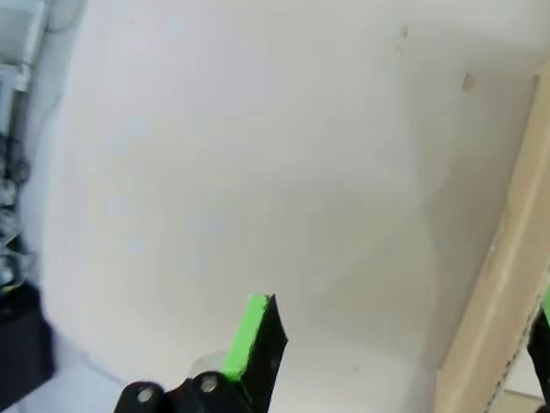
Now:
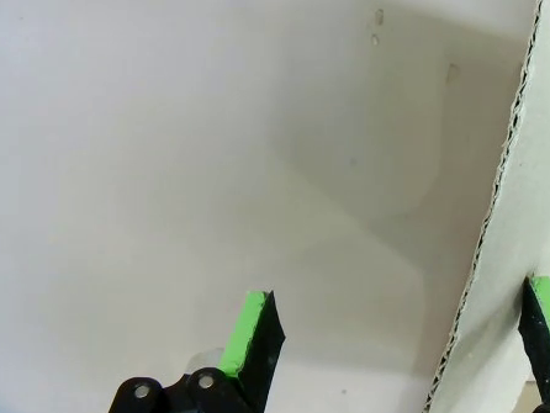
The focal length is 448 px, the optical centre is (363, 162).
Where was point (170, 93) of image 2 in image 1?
[235, 86]
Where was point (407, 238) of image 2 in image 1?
[422, 229]
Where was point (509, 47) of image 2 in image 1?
[525, 57]
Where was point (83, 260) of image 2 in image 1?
[154, 216]
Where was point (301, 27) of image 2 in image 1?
[340, 38]
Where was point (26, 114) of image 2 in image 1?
[125, 94]
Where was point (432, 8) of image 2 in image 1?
[452, 22]
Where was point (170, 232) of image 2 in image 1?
[224, 199]
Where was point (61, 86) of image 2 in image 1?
[153, 75]
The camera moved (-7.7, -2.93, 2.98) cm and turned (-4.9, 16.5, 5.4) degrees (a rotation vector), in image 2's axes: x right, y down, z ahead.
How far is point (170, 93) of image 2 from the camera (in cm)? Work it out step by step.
In image 1: (235, 86)
Lens distortion: too large to triangulate
Depth by eye ≈ 25.7 cm
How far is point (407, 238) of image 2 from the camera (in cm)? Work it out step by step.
In image 1: (422, 229)
Lens distortion: small
Corrected for the turn = (422, 229) rotated by (4.9, -16.5, -5.4) degrees = (296, 190)
Parallax in x = 296 - 407 = -111 px
Pixels from centre = 296 - 363 = -67 px
Depth = (focal length · move right - pixels from centre · move ahead) / parallax = (448 · (-7.7) - (-67) · 2.98) / (-111) = (-3449.6 - (-199.66)) / (-111) = -3249.94 / (-111) = 29.3 cm
